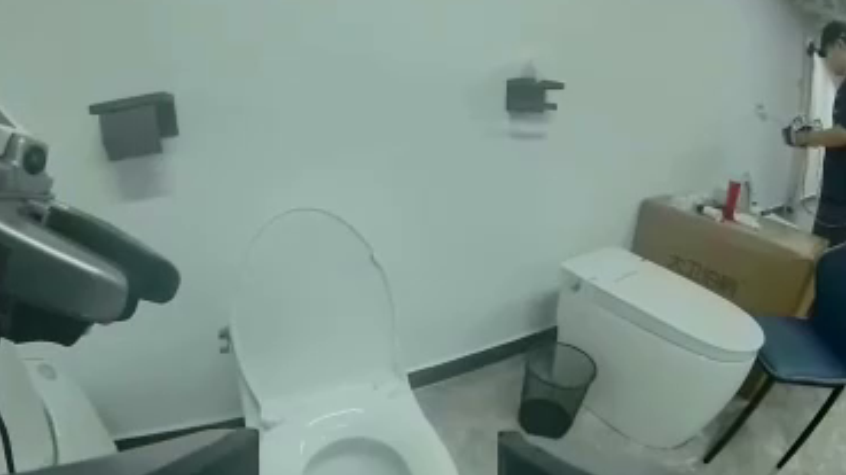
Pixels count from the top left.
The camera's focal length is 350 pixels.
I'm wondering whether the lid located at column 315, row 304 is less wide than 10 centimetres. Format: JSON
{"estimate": false}
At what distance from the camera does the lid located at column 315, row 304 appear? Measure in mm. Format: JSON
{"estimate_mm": 716}
